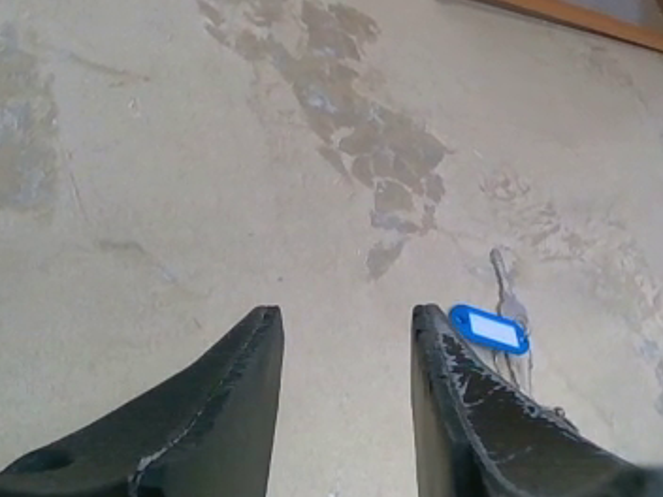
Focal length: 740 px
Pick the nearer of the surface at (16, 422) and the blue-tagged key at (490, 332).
The surface at (16, 422).
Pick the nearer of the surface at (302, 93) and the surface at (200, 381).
The surface at (200, 381).
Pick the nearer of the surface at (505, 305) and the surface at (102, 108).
The surface at (102, 108).
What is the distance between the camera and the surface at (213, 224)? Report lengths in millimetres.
311 millimetres.
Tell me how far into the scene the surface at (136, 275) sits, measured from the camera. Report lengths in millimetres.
281 millimetres.
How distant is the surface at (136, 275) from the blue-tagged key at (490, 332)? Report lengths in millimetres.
186 millimetres.
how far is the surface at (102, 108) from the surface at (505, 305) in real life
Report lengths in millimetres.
236 millimetres.
